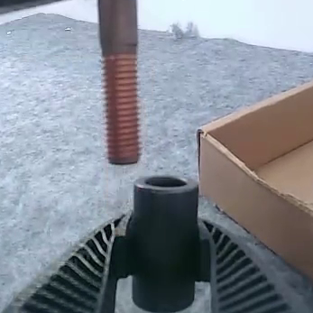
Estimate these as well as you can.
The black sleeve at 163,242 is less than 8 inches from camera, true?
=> yes
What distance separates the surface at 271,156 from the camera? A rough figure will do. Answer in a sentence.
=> It's 10 inches away.
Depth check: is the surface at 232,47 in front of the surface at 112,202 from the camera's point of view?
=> no
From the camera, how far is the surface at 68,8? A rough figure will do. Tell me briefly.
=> About 28 inches from the camera.
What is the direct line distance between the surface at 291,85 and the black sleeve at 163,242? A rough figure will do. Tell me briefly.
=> 12 inches
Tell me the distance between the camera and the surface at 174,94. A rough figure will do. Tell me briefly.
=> 16 inches.
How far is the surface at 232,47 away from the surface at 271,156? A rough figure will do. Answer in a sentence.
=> I'd say 11 inches.
